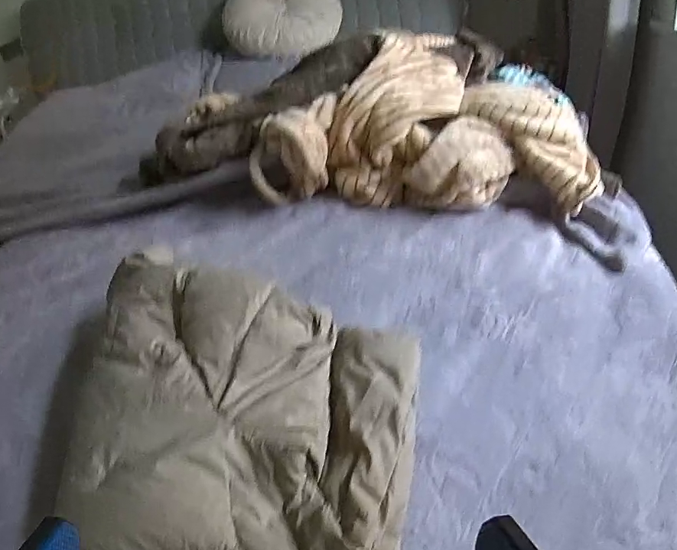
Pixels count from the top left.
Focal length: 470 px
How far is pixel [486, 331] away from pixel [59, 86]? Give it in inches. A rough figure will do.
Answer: My estimate is 67 in.
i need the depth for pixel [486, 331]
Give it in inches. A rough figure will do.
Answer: Close to 19 in.
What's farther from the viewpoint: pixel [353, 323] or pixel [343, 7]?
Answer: Pixel [343, 7] is more distant.
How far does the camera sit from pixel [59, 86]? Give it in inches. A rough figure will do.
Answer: I'd say 56 in.
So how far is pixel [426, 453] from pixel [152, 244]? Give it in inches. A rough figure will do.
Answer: It comes to 18 in.
